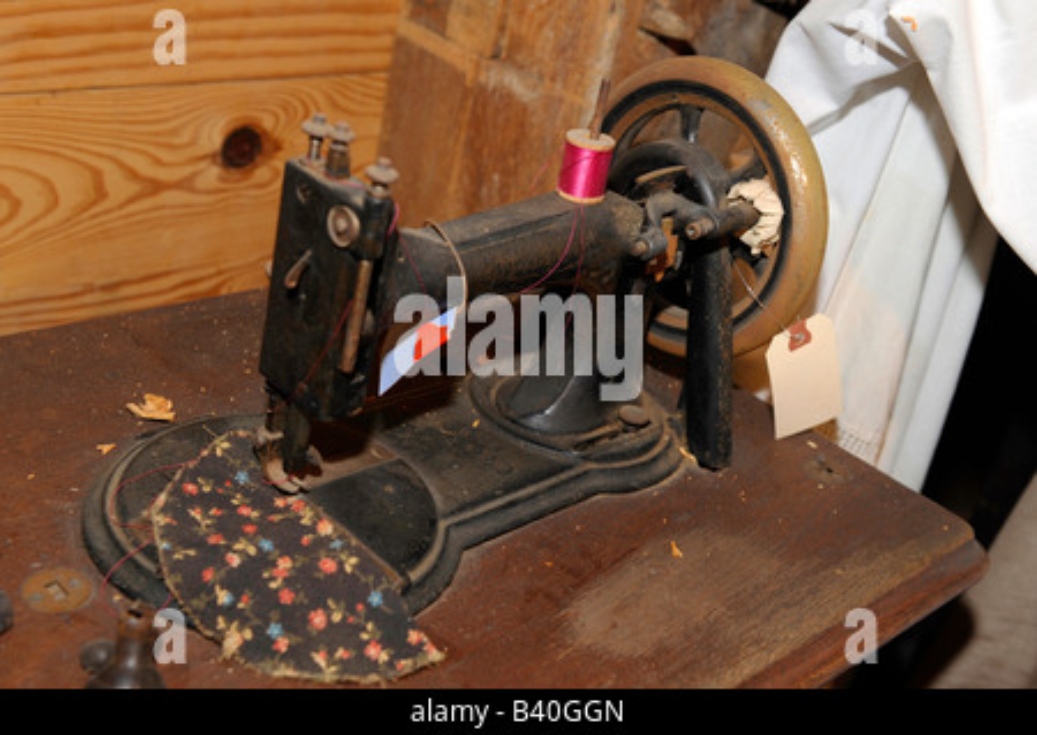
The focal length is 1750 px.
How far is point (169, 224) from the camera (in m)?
1.03
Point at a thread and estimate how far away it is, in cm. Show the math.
Position in the image: (586, 167)
Edge pixels: (579, 203), (591, 132)
Size in pixels = √((591 - 579)² + (203 - 132)²) = 72 px
Actual size ≈ 3.3 cm
Distance from the camera = focal length · actual size / size in pixels = 1750 · 3.3 / 72 = 80.2 cm
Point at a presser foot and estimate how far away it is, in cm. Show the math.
Position in the image: (277, 464)
Edge pixels: (256, 438), (312, 487)
Size in pixels = √((312 - 256)² + (487 - 438)²) = 74 px
Actual size ≈ 3.2 cm
Distance from the camera = focal length · actual size / size in pixels = 1750 · 3.2 / 74 = 75.7 cm
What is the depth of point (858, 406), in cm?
102.0
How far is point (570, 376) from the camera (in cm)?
86.2
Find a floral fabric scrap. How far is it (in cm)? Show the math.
Position in the image: (279, 577)
Edge pixels: (169, 487), (404, 673)
Size in pixels = √((404 - 169)² + (673 - 487)²) = 300 px
Actual size ≈ 12.5 cm
Distance from the camera = focal length · actual size / size in pixels = 1750 · 12.5 / 300 = 72.9 cm
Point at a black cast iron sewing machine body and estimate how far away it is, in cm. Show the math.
Position in the image: (510, 252)
Edge pixels: (95, 556), (814, 169)
Size in pixels = √((814 - 95)² + (556 - 169)²) = 817 px
Actual size ≈ 38.3 cm
Distance from the camera = focal length · actual size / size in pixels = 1750 · 38.3 / 817 = 82.0 cm
